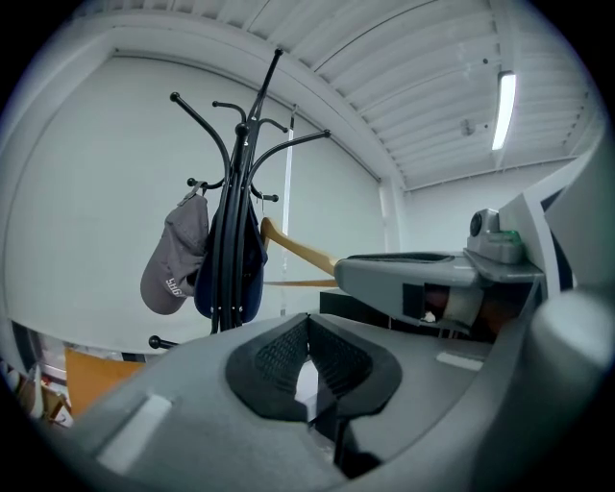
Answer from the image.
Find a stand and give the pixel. x=240, y=183
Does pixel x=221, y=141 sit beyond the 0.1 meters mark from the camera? yes
